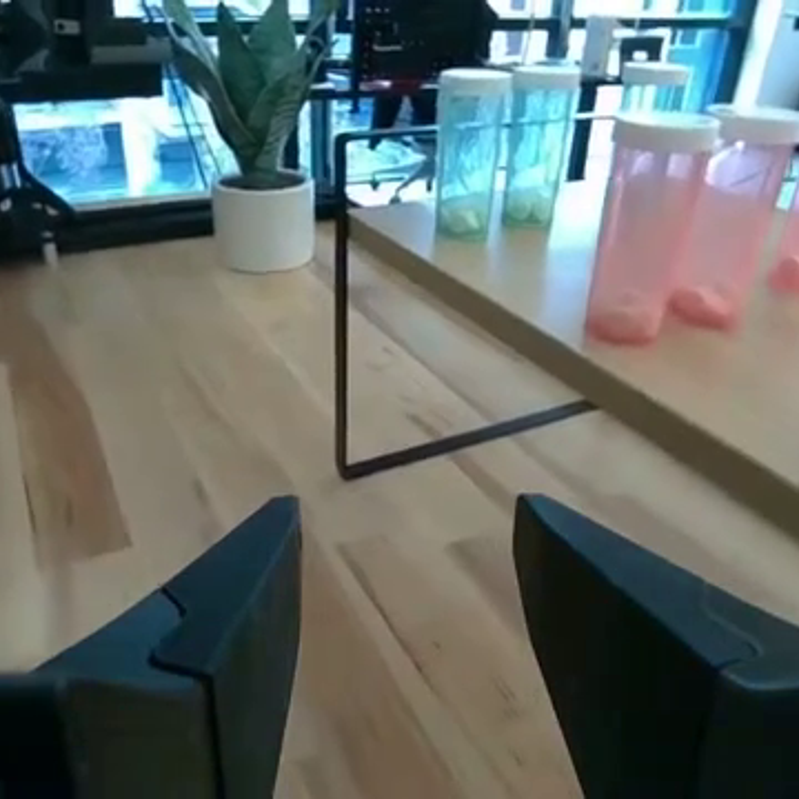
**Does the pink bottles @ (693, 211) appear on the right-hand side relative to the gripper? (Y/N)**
Y

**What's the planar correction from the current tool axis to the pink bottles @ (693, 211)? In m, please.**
0.083 to the right / 0.035 up

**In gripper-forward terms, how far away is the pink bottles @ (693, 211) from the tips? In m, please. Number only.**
0.106

